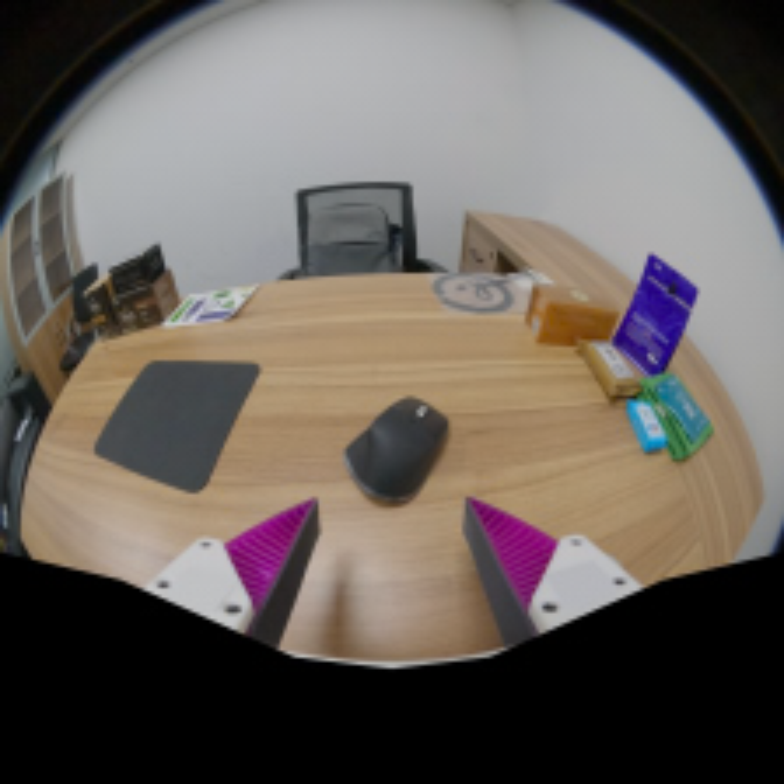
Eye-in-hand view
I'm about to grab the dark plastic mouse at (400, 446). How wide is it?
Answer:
7.0 centimeters
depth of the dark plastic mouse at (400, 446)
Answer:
26.3 centimeters
